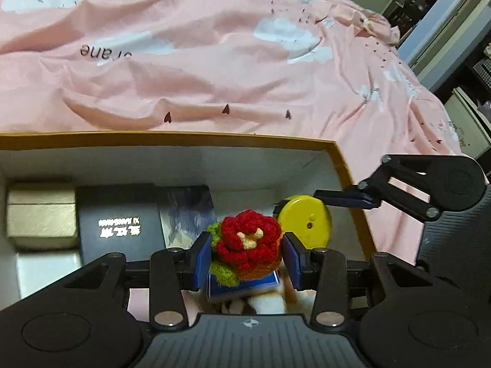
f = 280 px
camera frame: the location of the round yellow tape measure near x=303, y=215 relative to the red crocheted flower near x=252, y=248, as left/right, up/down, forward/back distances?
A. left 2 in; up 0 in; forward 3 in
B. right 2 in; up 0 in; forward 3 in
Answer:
B. right 2 in; up 0 in; forward 3 in
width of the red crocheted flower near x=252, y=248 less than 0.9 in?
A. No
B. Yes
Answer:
A. No
